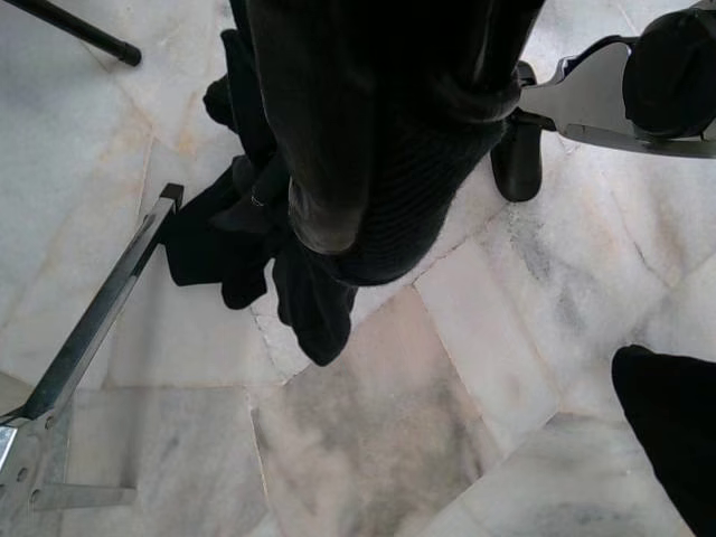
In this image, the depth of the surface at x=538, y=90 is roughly 47 cm.
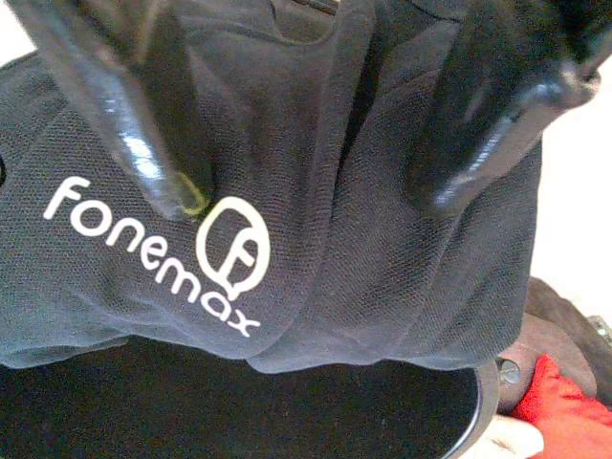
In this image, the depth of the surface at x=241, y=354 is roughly 12 cm.
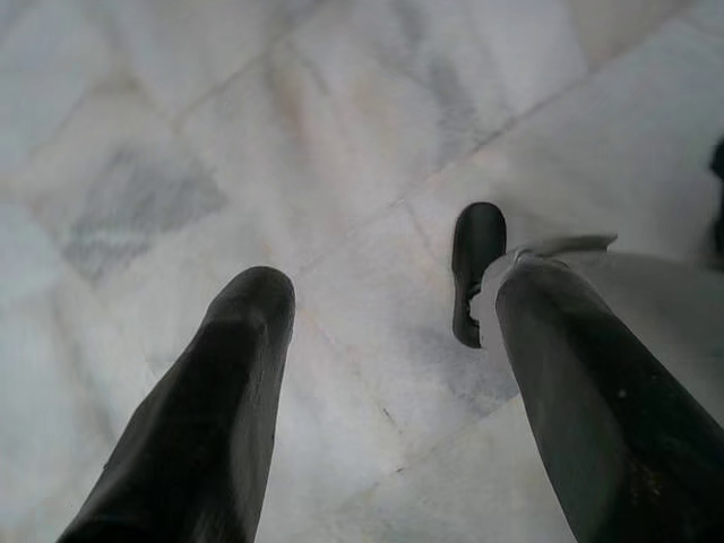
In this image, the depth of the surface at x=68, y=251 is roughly 63 cm.
